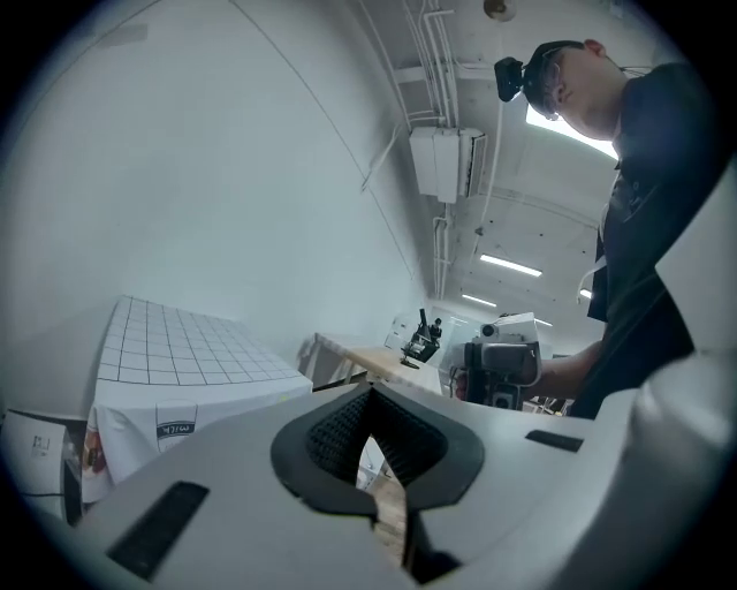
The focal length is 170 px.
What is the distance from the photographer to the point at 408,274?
2.130 m

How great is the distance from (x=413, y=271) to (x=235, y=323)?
81.16 inches

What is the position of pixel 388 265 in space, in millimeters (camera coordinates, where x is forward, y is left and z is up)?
(1686, -219, 273)

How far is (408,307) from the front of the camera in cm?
251.2

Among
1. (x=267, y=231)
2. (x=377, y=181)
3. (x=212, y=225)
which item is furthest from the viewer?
(x=377, y=181)

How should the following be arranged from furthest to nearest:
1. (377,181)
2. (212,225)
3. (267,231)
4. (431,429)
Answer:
(377,181) > (267,231) > (212,225) > (431,429)

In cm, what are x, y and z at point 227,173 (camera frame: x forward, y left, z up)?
(47.7, 53.2, 46.0)

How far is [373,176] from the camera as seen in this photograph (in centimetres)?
115.5

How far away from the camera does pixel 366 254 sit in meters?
1.370

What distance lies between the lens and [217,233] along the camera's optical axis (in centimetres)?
54.1

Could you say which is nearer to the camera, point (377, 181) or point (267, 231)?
point (267, 231)

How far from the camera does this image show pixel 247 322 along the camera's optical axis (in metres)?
0.755

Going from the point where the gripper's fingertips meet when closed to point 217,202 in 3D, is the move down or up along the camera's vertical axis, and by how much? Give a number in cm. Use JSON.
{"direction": "up", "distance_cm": 40.4}

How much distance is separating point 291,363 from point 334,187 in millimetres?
1152

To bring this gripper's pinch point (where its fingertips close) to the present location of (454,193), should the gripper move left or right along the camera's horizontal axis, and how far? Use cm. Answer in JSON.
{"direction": "right", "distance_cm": 81.3}

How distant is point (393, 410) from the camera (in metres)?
0.083

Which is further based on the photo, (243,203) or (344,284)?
(344,284)

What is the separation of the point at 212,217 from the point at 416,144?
1.478 metres

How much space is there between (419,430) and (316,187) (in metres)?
1.032

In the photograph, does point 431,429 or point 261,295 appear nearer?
point 431,429

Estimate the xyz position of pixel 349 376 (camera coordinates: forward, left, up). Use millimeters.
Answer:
(1767, 182, -901)

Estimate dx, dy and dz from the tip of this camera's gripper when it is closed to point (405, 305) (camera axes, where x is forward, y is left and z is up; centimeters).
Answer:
(230.4, -55.2, -12.7)

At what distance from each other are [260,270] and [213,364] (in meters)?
0.495

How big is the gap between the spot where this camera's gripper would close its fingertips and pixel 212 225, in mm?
795

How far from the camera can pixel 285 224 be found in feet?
2.539

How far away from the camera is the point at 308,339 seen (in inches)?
44.86

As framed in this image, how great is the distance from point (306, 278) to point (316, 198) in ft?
1.489
